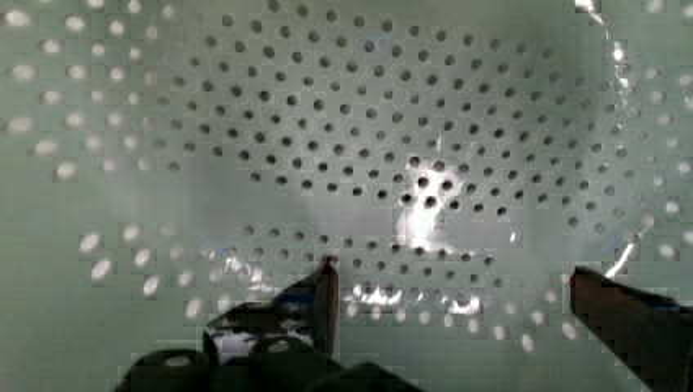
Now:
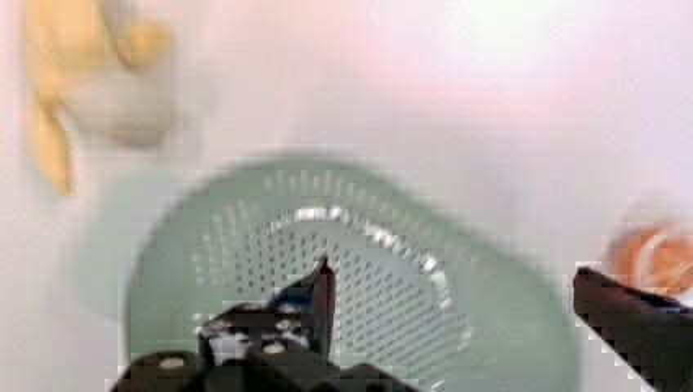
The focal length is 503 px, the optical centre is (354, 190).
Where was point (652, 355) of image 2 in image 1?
on the gripper
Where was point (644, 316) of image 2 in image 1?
on the gripper
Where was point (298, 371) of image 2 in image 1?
on the gripper
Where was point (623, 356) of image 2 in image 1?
on the gripper
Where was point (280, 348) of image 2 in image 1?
on the gripper
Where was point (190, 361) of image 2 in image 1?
on the gripper
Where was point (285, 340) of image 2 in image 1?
on the gripper
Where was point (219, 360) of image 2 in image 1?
on the gripper
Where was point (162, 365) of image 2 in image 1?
on the gripper
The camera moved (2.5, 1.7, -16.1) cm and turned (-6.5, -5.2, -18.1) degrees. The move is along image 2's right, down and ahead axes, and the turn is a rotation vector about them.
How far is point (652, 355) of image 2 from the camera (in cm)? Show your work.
Match in image 1: it moves with the camera, so can't triangulate
Depth by eye ≈ 12.8 cm
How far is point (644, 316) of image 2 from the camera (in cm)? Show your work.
Match in image 1: it moves with the camera, so can't triangulate
Depth by eye ≈ 13.2 cm
